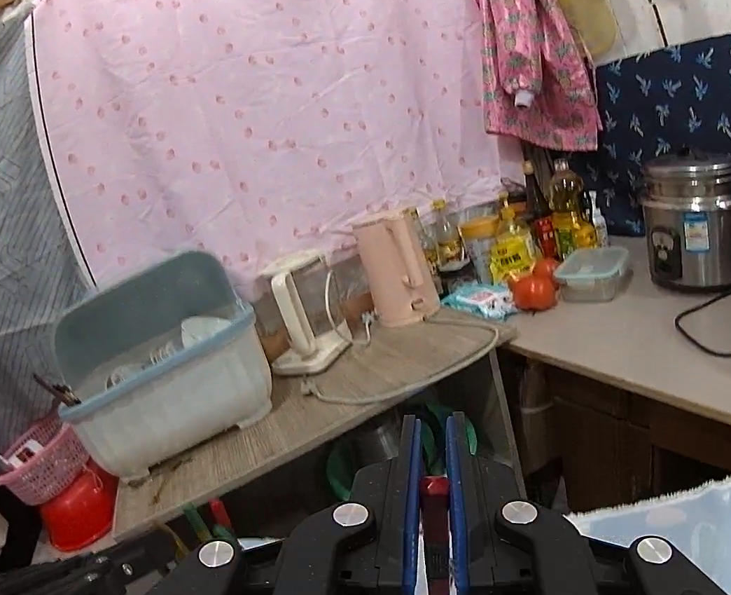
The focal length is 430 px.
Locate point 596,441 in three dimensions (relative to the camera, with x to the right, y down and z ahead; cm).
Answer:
(50.3, 31.7, 82.3)

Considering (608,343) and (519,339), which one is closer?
(608,343)

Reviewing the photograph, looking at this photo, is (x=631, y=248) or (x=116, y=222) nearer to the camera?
(x=116, y=222)

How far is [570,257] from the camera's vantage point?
91.5cm

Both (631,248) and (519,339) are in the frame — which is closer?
(519,339)

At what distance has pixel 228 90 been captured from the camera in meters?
0.86

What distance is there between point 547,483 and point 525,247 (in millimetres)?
663

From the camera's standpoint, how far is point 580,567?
5.4cm

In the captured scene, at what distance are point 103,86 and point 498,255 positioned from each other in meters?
1.01

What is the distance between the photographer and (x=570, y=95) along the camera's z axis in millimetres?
981

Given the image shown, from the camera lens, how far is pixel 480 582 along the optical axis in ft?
0.19

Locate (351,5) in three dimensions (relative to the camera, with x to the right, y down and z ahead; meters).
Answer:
(-0.069, -0.761, 0.952)

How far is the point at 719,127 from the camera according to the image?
692 millimetres

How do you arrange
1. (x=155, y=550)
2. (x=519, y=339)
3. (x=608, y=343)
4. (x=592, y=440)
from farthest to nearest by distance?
(x=592, y=440) > (x=519, y=339) > (x=608, y=343) > (x=155, y=550)

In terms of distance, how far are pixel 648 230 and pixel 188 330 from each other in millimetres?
938

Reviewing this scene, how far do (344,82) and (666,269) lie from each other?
846mm

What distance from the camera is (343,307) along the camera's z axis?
41.38 inches

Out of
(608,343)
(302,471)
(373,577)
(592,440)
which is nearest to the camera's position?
(373,577)

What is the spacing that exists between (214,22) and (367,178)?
550 millimetres

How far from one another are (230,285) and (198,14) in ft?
2.09

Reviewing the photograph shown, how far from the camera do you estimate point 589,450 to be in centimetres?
85.8

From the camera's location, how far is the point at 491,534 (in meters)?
0.07

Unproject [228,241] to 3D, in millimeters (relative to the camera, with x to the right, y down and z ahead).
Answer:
(-299, -122, 909)
